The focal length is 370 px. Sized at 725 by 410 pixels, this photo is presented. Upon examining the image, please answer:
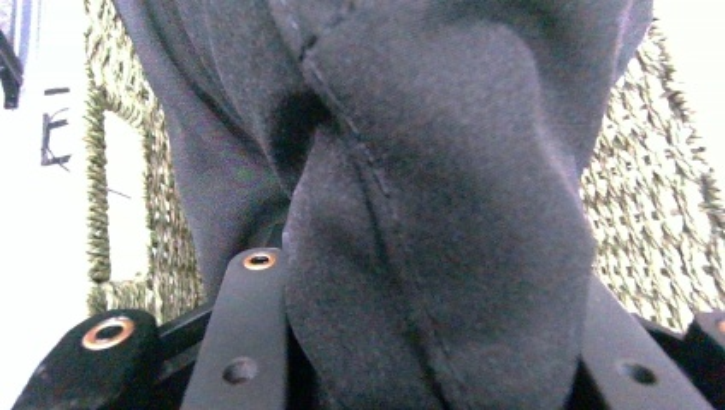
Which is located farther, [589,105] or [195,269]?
[195,269]

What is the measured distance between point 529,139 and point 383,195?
0.022m

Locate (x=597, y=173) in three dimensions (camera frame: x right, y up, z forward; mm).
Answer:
(133, 18, 209)

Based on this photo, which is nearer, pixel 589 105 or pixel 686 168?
pixel 589 105

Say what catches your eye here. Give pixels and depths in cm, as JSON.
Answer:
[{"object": "basket weave", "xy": [650, 231], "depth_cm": 18.0}]

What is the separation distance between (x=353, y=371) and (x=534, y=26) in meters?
0.059

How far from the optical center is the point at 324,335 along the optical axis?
6.2 cm

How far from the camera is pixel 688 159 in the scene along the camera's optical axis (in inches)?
6.23

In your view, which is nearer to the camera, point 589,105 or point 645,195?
point 589,105

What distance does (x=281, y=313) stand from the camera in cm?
7.1

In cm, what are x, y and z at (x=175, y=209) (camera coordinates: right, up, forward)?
(-11.4, -0.2, 22.4)

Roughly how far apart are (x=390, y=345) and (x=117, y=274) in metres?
0.152

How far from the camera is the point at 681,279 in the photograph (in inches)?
6.56

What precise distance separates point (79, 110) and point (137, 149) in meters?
0.041

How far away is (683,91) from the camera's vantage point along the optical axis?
0.517ft

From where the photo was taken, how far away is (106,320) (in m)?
0.068

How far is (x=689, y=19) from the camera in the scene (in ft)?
0.950

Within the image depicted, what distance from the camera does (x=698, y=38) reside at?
0.940 ft
